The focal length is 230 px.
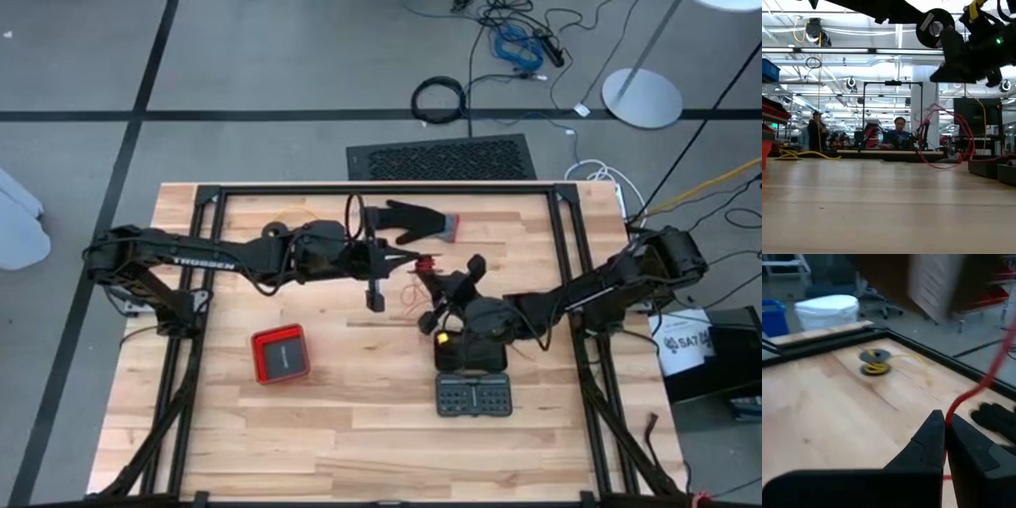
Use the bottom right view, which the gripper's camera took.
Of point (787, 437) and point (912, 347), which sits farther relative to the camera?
point (912, 347)

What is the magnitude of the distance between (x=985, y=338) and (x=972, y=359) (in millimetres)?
685

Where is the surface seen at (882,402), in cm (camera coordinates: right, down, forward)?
(-1.0, 3.8, 40.4)

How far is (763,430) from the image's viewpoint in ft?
1.187

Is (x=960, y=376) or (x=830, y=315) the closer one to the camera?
(x=960, y=376)

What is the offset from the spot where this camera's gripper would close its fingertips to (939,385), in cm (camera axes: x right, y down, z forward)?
(7.3, -1.0, 33.7)

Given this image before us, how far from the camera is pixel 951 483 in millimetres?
259

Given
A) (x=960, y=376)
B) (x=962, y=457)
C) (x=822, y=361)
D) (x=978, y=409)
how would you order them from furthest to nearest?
(x=822, y=361)
(x=960, y=376)
(x=978, y=409)
(x=962, y=457)

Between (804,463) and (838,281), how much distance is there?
288.3 centimetres

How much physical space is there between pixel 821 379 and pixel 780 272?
4383mm

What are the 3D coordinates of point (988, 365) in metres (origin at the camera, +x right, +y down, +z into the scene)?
(0.966, -0.148, 2.108)

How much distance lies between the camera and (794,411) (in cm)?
39.6

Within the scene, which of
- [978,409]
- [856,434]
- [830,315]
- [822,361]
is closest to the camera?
[856,434]

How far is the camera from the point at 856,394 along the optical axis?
0.430 m

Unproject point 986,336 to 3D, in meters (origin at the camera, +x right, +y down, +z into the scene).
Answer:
(1.239, -0.565, 2.768)

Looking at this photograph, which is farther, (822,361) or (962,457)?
(822,361)

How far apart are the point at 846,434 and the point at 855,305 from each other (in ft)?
5.086

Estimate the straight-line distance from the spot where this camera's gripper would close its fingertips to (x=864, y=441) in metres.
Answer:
0.239

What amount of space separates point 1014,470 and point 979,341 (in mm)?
2861

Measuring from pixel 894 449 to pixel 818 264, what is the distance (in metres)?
2.945

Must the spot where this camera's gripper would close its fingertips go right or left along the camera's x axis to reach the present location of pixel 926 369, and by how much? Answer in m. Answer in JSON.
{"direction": "right", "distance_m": 0.056}

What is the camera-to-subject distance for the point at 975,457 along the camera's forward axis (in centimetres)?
6.2

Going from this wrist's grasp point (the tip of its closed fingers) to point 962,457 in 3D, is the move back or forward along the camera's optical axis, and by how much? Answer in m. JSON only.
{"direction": "back", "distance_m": 0.033}

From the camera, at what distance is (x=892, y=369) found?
0.508m

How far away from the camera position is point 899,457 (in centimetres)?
6.4

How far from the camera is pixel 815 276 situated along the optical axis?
2807 mm

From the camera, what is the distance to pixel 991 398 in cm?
39.8
